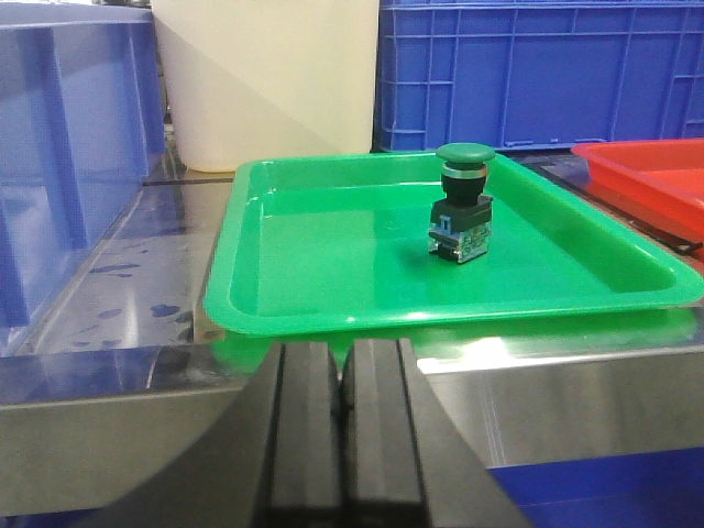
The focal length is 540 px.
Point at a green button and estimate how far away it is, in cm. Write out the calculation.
Position in the image: (455, 153)
Opposite edges: (437, 154), (495, 154)
Apparent span = 495 - 437 = 58 px
Real span: about 3.6 cm
Depth = focal length * real span / apparent span = 540 * 3.6 / 58 = 33.5 cm
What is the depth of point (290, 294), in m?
0.334
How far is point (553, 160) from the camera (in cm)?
63.7
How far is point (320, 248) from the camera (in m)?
0.401
